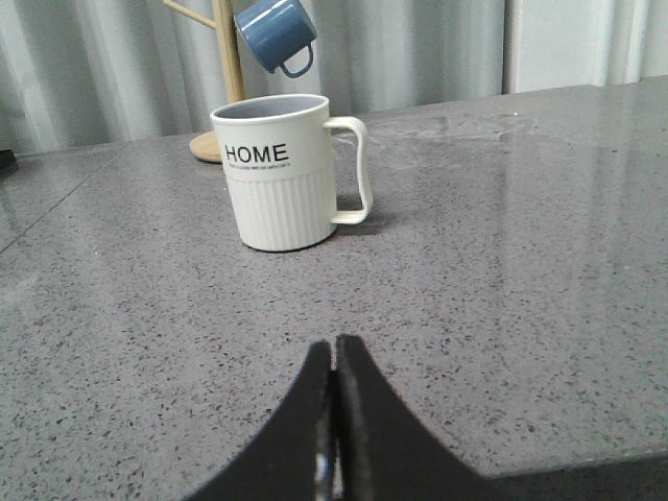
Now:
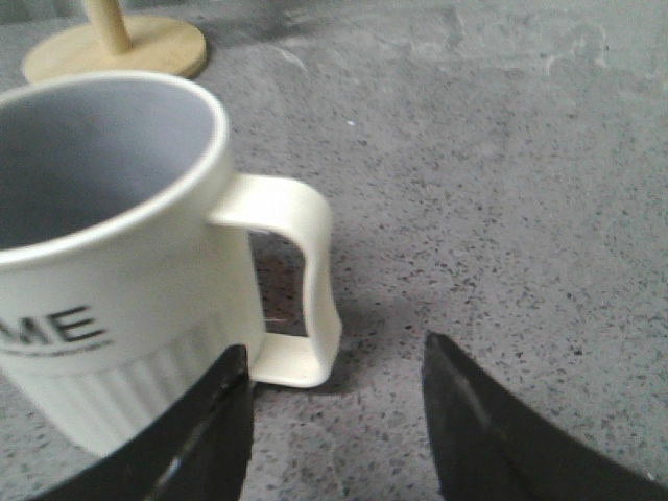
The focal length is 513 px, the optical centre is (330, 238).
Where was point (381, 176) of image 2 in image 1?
[396, 177]
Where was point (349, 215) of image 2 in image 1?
[378, 190]
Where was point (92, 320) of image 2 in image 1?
[285, 151]
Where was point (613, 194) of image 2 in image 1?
[521, 176]
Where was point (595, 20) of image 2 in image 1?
[533, 117]
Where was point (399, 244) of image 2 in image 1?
[404, 196]
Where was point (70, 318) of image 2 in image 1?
[279, 149]
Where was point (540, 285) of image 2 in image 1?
[474, 203]
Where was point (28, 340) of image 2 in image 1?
[264, 159]
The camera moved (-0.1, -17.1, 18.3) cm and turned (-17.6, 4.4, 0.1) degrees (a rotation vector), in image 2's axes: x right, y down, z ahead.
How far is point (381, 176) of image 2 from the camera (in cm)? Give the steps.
In image 1: (396, 177)
Lens distortion: small
With the camera's turn undone = (396, 177) rotated by (17.6, -4.4, -0.1) degrees = (360, 6)
Parallax in y = 6 - 176 = -170 px
Pixels from centre = 6 - 238 = -232 px
Depth = (focal length · move down - pixels from centre · move ahead) / parallax = (513 · (-17.1) - (-232) · 18.3) / (-170) = (-8772.3 - (-4245.6)) / (-170) = -4526.7 / (-170) = 26.6 cm
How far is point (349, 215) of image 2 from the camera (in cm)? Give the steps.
In image 1: (378, 190)
Lens distortion: small
With the camera's turn undone = (378, 190) rotated by (17.6, -4.4, -0.1) degrees = (340, 21)
Parallax in y = 21 - 215 = -194 px
Pixels from centre = 21 - 238 = -217 px
Depth = (focal length · move down - pixels from centre · move ahead) / parallax = (513 · (-17.1) - (-217) · 18.3) / (-194) = (-8772.3 - (-3971.1)) / (-194) = -4801.2 / (-194) = 24.7 cm
